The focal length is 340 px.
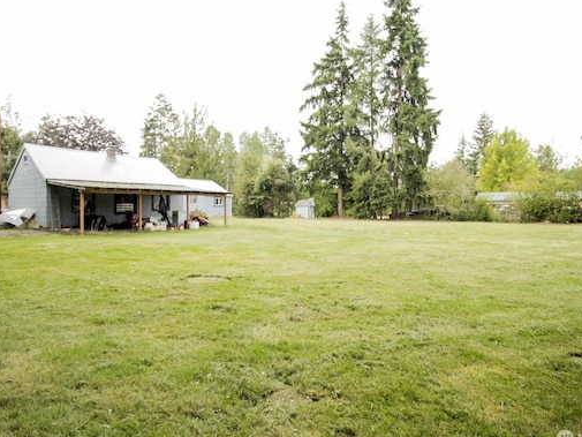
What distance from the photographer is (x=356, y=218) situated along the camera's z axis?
31.2 metres

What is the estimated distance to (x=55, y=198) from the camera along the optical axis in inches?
613

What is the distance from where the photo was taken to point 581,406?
7.94 ft

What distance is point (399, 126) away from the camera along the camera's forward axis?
30.0 m

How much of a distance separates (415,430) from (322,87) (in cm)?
3296

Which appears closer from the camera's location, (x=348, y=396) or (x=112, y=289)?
(x=348, y=396)

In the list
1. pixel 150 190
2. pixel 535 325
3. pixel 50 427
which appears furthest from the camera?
pixel 150 190

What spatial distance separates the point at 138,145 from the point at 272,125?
24.7m

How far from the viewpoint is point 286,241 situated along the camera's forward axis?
12165mm

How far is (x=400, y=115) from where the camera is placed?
29397mm

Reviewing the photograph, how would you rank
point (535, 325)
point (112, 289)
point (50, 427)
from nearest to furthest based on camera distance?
point (50, 427)
point (535, 325)
point (112, 289)

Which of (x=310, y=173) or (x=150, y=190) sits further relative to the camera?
(x=310, y=173)

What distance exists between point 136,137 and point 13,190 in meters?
27.3

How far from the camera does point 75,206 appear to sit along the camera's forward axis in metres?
16.2

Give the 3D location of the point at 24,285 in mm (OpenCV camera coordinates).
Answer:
(-4313, 1080, 5289)

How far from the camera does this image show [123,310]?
13.9 feet

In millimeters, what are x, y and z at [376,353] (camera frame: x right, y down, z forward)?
(774, 1232, 3180)

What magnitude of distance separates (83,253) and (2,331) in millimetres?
5766

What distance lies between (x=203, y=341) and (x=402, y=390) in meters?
1.85

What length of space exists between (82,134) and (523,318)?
39988 millimetres

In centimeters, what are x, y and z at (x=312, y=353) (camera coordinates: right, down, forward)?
(19, 123, 315)

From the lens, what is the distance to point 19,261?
23.9 feet

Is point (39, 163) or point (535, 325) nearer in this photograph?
point (535, 325)
